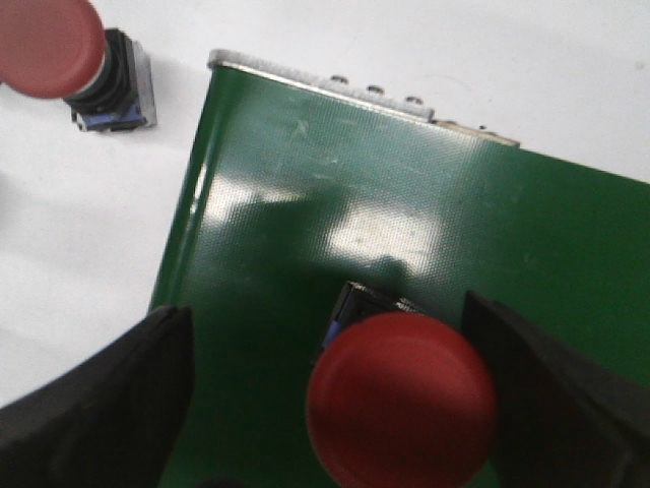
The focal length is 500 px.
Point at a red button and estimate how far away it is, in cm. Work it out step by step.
Pixel: (402, 399)
Edge pixels: (307, 400), (496, 400)
Span in pixels = 496 - 307 = 189 px
Actual span ≈ 3.7 cm
Distance from the camera = focal length × actual span / span in pixels = 500 × 3.7 / 189 = 9.8 cm
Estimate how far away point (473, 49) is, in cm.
24.6
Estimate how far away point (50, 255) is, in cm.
23.7
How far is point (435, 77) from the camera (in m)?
0.246
